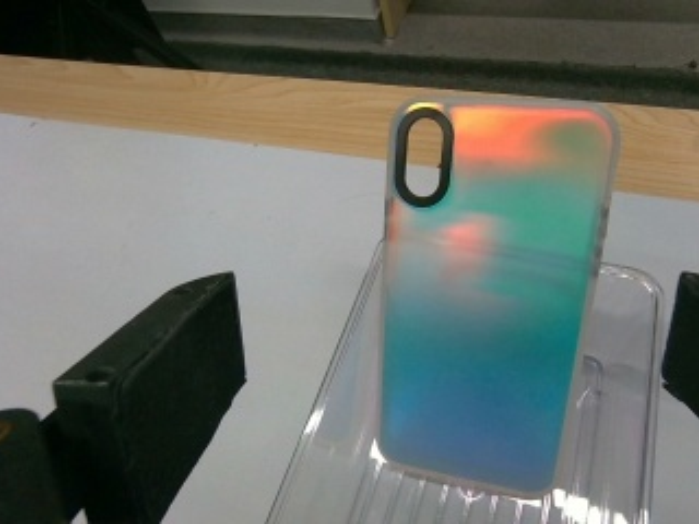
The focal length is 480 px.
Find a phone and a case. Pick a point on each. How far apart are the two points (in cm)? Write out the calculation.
Phone: pixel (496, 239), depth ≈ 15.7 cm
Case: pixel (344, 485), depth ≈ 20.2 cm
Gap across the image ≈ 11.8 cm
Depth gap = 20.2 - 15.7 = 4.5 cm
Distance = sqrt(gap across the image^2 + depth gap^2) = sqrt(11.8^2 + 4.5^2) = 12.6 cm
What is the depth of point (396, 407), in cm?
18.4
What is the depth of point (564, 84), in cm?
123.7
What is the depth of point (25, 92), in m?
0.45
